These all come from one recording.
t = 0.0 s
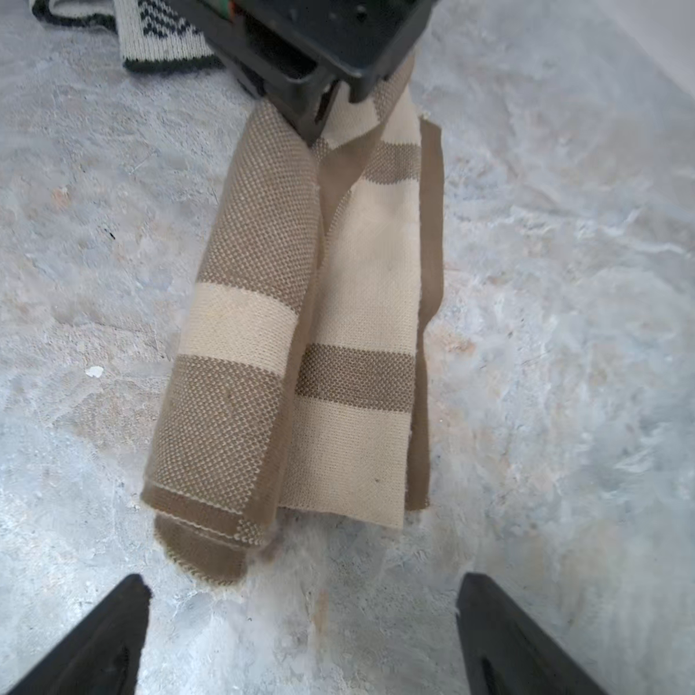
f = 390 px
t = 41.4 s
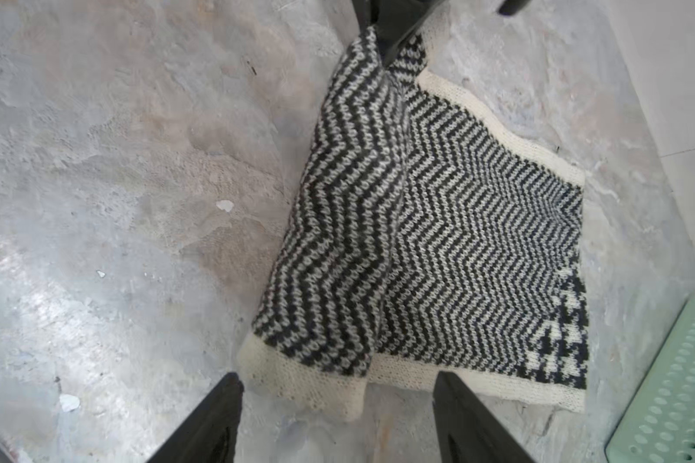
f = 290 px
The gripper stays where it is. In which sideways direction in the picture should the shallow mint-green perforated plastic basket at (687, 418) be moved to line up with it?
left
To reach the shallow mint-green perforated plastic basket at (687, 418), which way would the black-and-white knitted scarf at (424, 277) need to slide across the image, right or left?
right
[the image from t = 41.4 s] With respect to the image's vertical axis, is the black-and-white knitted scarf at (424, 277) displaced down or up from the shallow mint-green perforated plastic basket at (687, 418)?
up
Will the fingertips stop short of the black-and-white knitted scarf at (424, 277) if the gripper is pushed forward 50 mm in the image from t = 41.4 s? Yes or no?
yes
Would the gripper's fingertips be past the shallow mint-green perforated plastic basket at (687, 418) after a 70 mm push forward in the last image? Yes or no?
no
